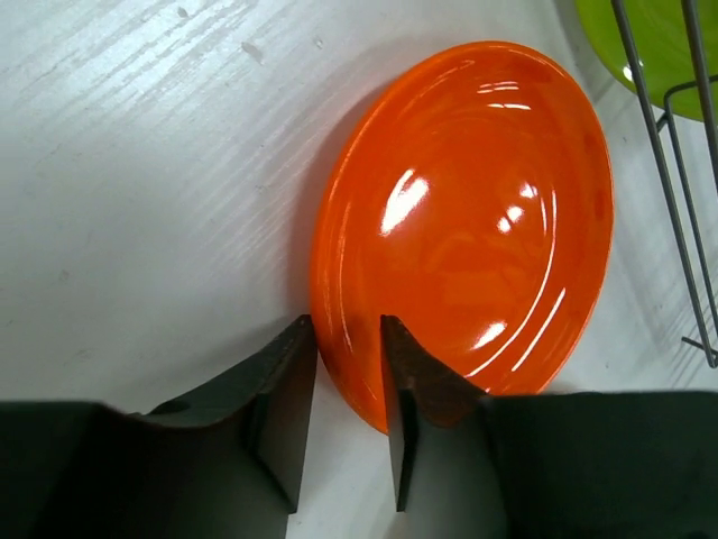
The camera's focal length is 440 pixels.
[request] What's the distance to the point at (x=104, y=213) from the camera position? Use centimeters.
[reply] 11.1 centimeters.
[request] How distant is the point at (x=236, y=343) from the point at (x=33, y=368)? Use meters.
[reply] 0.052 meters.
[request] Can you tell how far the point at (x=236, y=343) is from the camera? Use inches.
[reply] 5.4 inches.
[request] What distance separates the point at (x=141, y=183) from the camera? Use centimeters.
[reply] 11.4 centimeters.
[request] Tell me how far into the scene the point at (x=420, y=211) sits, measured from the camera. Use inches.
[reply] 6.2 inches.
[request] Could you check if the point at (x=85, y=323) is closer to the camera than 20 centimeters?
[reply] Yes.
